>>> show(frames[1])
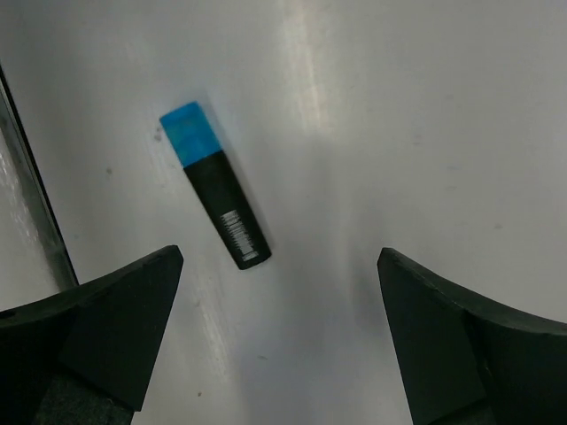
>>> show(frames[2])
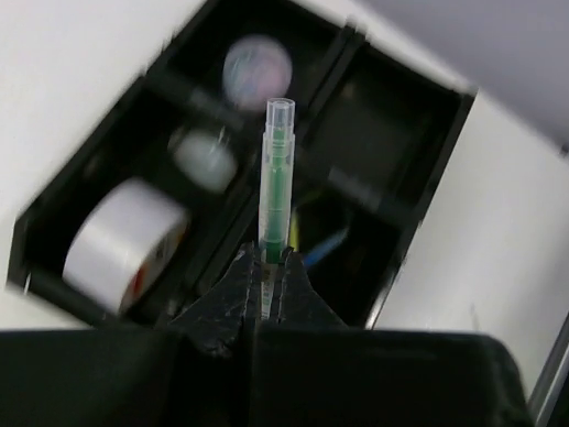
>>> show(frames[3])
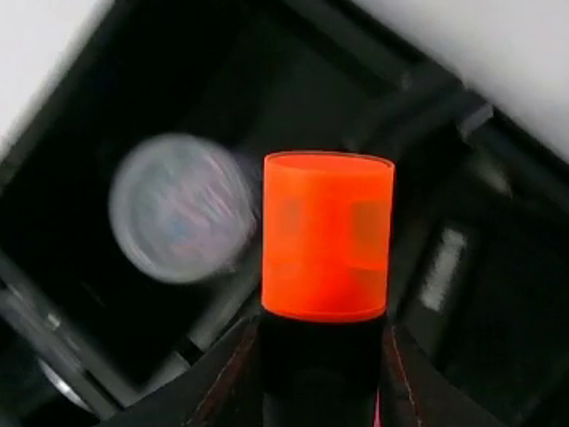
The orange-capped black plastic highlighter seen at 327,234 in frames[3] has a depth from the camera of 126 mm.
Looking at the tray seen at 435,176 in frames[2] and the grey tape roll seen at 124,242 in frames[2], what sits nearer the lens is the grey tape roll.
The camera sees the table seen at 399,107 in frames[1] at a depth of 211 mm.
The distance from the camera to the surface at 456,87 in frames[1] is 208 mm.
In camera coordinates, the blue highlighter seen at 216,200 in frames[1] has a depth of 211 mm.
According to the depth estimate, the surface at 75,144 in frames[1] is 221 mm from the camera.
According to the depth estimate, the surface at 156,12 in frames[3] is 271 mm from the camera.
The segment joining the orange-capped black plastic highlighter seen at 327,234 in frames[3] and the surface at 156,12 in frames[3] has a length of 180 mm.
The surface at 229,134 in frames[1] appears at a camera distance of 217 mm.
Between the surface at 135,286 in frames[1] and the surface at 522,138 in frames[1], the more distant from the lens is the surface at 522,138 in frames[1].
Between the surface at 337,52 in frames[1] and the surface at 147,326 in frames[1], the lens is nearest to the surface at 147,326 in frames[1].
